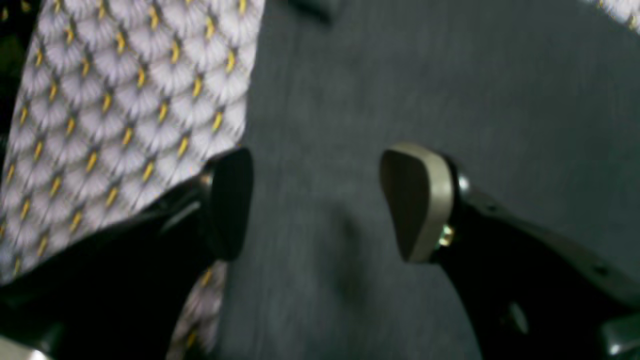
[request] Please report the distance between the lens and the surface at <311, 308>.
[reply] 17.9 cm, roughly.
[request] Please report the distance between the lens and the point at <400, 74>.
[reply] It's about 18.0 cm away.
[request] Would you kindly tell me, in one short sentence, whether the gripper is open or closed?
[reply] The gripper is open.
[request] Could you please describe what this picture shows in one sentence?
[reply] Two dark gripper fingers are held over a dark grey, fabric-like surface, with a pale lilac patterned material with small yellow marks on the left.
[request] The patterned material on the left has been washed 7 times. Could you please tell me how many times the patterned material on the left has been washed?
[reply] 7 times
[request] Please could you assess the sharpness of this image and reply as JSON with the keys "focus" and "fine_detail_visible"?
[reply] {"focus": "blurry", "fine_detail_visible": false}
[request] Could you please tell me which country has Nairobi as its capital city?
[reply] Kenya
